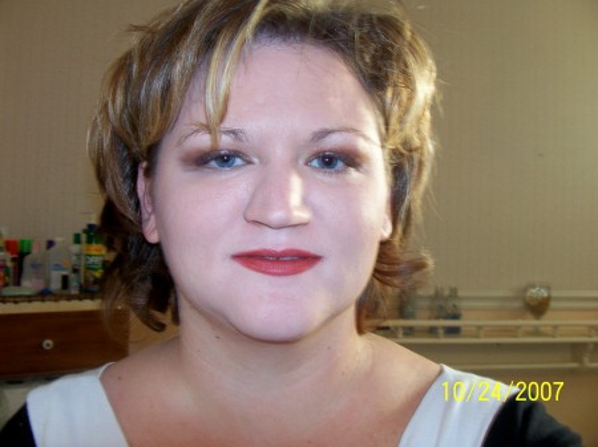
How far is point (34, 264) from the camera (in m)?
2.09
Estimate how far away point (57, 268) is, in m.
2.07
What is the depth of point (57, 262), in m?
2.07
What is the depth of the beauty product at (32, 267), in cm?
212.0
